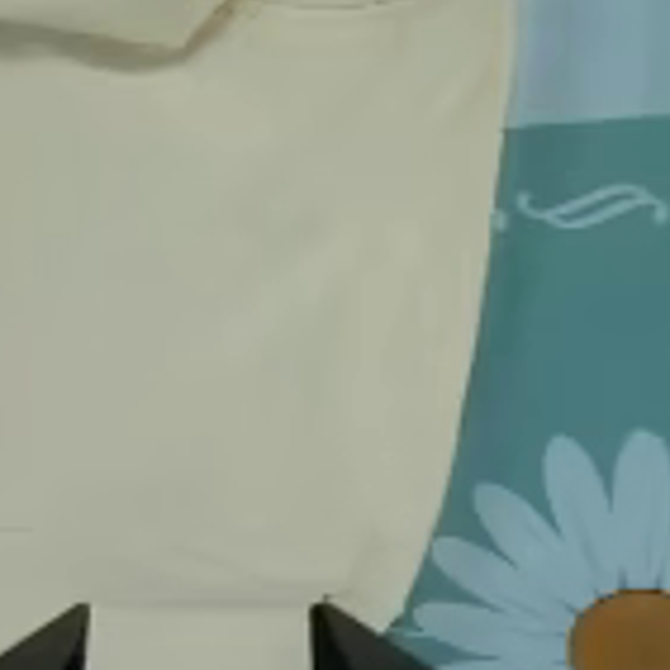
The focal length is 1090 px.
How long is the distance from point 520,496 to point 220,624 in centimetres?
10.7

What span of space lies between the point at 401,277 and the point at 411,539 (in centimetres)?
7.7

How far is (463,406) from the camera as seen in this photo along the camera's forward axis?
30.3 cm

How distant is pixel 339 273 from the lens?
11.88 inches

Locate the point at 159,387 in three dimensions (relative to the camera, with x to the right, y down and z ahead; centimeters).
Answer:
(-5.3, 1.6, 32.7)

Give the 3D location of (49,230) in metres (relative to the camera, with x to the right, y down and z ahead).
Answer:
(-0.085, -0.032, 0.322)

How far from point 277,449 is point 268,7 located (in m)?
0.123

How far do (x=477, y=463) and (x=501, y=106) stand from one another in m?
0.095

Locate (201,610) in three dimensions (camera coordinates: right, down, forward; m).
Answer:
(-0.043, 0.089, 0.346)

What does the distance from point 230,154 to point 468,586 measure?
0.461ft

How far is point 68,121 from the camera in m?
0.309

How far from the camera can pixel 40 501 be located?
1.154ft

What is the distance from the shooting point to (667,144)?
0.890 ft

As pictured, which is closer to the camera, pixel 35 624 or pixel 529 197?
pixel 529 197

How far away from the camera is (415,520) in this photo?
31.6 centimetres

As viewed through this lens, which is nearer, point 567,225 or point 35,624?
point 567,225

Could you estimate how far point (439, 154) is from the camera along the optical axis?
0.285m

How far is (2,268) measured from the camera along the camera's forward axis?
0.330m

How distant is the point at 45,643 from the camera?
6.49 inches

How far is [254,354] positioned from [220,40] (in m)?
0.086
